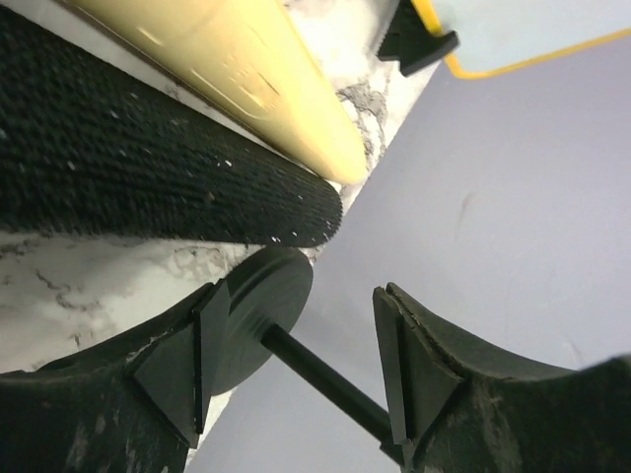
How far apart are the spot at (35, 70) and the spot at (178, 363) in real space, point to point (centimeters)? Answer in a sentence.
A string stretched from the spot at (35, 70) to the spot at (178, 363) would measure 6.9 centimetres.
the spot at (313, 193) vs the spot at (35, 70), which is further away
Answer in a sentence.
Out of the spot at (313, 193) and the spot at (35, 70), the one further from the camera is the spot at (313, 193).
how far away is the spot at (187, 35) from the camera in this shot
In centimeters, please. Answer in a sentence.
As far as I can tell, the spot at (187, 35) is 7.6 centimetres from the camera.
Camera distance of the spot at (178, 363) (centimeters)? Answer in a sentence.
The spot at (178, 363) has a depth from the camera of 9.6 centimetres.
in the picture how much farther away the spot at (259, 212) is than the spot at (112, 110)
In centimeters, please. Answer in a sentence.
The depth offset of the spot at (259, 212) relative to the spot at (112, 110) is 5.5 centimetres.
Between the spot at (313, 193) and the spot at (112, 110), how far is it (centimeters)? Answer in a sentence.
Measured in 3D, the distance from the spot at (112, 110) to the spot at (313, 193) is 10.0 centimetres.
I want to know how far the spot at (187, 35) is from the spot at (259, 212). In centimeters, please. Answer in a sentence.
Measured point to point, the spot at (187, 35) and the spot at (259, 212) are 6.3 centimetres apart.
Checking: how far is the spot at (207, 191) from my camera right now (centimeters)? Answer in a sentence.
Looking through the camera, the spot at (207, 191) is about 10.4 centimetres away.
